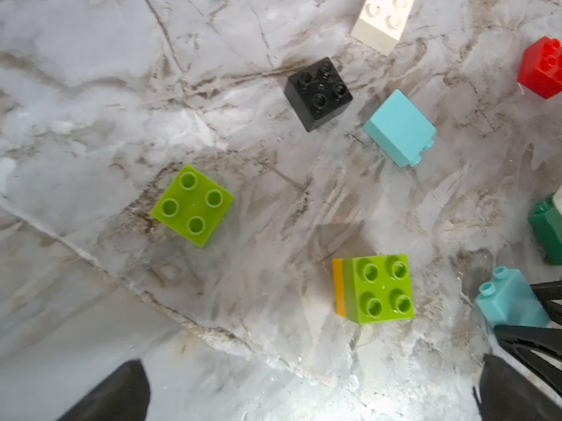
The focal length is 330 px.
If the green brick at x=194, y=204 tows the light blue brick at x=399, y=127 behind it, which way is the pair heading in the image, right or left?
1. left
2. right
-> 1
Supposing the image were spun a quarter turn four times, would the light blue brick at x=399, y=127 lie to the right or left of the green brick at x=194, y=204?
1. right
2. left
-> 1
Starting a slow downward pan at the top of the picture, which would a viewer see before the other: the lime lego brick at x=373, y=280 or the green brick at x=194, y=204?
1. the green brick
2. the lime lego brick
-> 1
